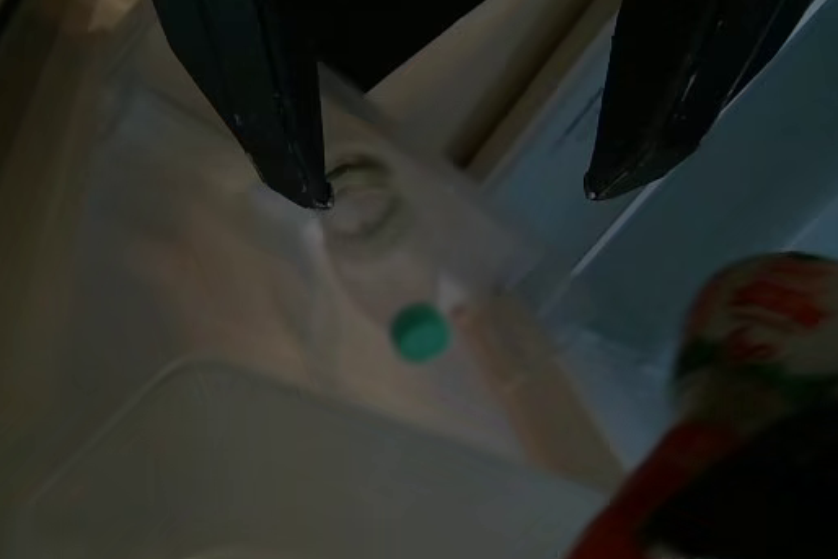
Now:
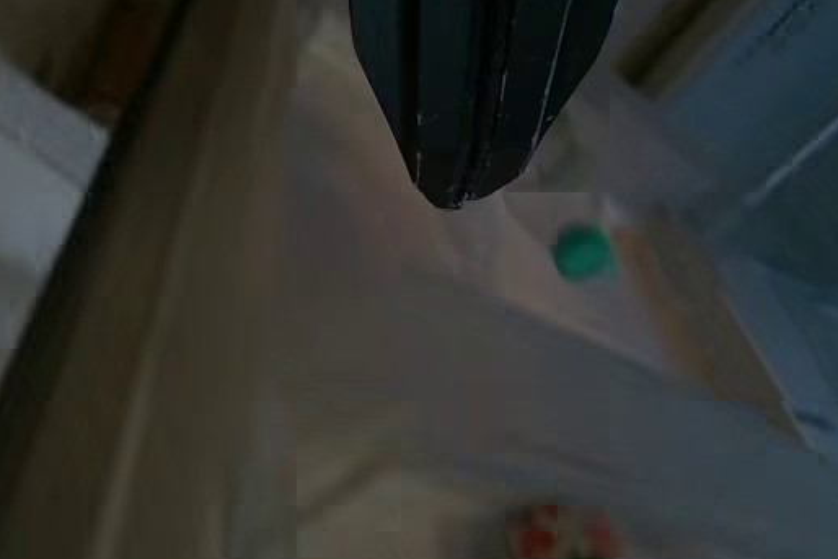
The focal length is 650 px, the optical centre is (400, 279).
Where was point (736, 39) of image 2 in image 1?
[545, 129]
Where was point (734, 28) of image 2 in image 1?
[542, 119]
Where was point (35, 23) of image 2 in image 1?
out of view
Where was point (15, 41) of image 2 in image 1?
out of view
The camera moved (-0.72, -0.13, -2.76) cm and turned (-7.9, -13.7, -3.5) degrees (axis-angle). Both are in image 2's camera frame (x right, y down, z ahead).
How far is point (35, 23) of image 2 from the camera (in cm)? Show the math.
Match in image 1: out of view, so can't triangulate
Estimated depth: about 82.2 cm
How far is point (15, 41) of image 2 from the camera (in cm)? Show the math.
Match in image 1: out of view, so can't triangulate
Estimated depth: about 82.6 cm
